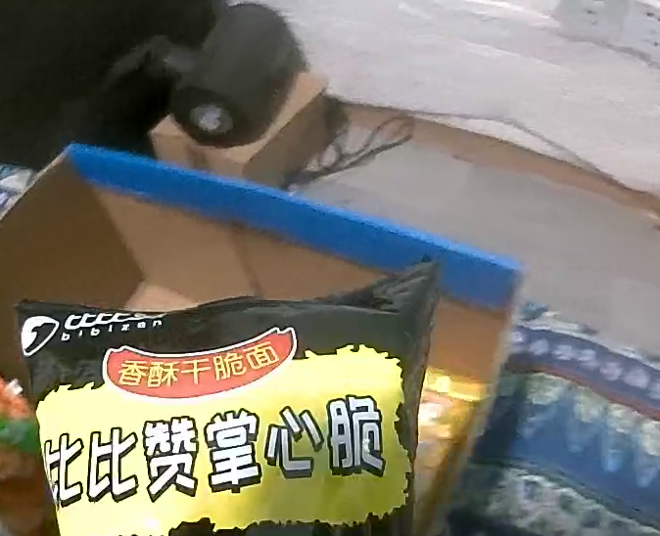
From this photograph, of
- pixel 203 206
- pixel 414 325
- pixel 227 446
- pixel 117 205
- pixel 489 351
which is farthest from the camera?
pixel 117 205

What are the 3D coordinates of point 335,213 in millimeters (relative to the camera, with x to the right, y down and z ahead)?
(2, -20, 223)

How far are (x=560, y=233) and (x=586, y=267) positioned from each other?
0.07m

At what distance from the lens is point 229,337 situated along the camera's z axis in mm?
97

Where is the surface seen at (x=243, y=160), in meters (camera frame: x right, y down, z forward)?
(-0.114, -0.146, 0.804)

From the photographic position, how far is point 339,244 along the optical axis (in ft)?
0.78

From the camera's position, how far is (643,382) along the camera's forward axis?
274 millimetres

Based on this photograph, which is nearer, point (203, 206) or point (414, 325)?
point (414, 325)

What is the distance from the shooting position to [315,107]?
2.983 ft

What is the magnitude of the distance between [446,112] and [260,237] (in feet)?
2.37

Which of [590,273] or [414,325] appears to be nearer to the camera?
[414,325]

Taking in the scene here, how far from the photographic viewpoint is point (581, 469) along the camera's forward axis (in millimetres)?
255

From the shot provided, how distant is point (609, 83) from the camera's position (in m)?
0.74

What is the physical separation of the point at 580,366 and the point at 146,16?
2.349 feet

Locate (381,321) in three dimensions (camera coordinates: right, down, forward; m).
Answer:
(0.009, 0.009, 0.103)

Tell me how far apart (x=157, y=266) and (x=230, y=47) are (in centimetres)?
56.5

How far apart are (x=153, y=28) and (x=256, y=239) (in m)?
0.64

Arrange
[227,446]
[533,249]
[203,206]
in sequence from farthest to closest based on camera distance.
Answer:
[533,249] → [203,206] → [227,446]

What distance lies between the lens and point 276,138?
33.29 inches

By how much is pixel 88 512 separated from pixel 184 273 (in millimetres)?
252

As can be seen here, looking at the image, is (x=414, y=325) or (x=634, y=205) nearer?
(x=414, y=325)

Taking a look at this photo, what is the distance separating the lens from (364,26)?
0.85 meters

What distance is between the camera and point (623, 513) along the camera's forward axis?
0.806ft
